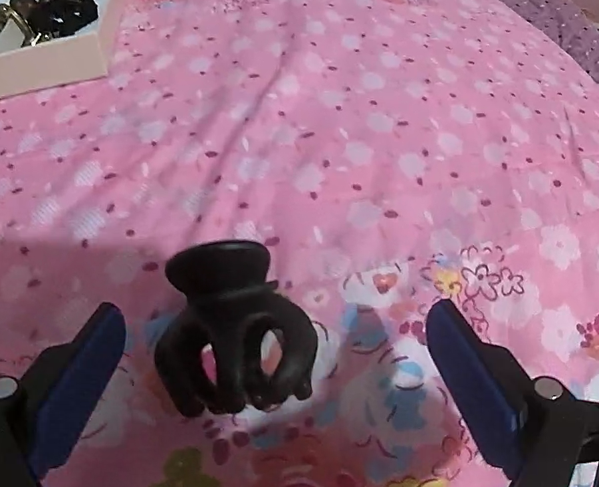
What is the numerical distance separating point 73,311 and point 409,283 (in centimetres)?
13.0

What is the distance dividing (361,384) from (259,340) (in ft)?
0.145

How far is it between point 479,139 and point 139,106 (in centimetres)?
19.2

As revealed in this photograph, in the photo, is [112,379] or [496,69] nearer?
[112,379]

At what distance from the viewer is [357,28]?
0.261 meters

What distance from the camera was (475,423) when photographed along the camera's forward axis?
84mm

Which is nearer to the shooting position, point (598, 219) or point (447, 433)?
point (447, 433)

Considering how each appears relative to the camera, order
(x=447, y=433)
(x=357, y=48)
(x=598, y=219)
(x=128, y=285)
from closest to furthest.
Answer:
1. (x=447, y=433)
2. (x=128, y=285)
3. (x=598, y=219)
4. (x=357, y=48)

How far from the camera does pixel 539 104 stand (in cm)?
23.4

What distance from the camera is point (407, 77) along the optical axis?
0.765 feet

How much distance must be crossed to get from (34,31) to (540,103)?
1.253ft

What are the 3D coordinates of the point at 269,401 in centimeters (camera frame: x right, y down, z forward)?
(-0.8, 4.4, 10.7)

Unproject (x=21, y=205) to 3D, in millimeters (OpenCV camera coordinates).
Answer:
(-133, -14, 165)

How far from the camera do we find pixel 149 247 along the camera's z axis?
0.159 metres

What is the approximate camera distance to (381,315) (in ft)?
0.486

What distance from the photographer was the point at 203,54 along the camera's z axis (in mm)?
239

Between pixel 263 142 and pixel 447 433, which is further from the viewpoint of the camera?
pixel 263 142

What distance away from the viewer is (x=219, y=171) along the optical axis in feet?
0.600

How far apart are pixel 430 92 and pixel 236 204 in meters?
0.139

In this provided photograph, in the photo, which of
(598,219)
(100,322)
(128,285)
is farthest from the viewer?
(598,219)

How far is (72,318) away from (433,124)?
0.199 m

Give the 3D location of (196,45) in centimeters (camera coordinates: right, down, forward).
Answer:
(-6.8, -13.1, 24.5)

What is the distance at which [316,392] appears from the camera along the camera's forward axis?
13.1 centimetres
